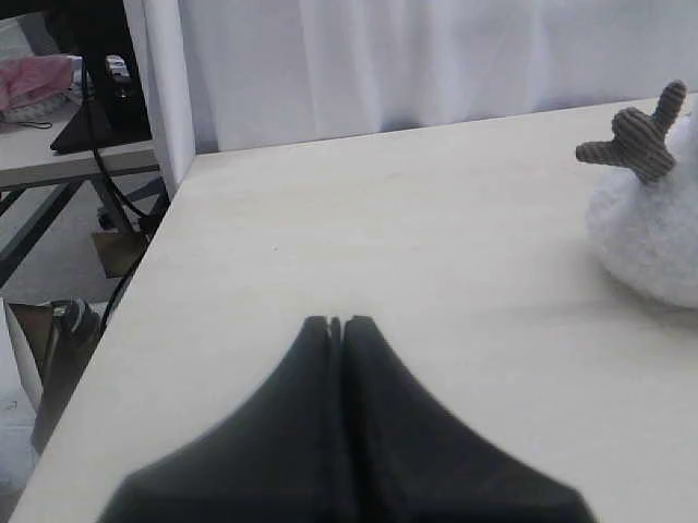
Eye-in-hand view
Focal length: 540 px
Say which is nearer to the lens: the point at column 278, row 416 or the snowman at column 649, row 222.
The point at column 278, row 416.

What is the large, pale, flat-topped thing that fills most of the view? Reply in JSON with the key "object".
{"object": "table"}

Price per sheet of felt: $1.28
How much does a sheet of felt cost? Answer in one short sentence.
A sheet of felt costs $1.28.

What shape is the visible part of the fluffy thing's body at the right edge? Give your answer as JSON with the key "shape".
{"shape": "rounded"}

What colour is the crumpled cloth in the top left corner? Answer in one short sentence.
The crumpled cloth is pink.

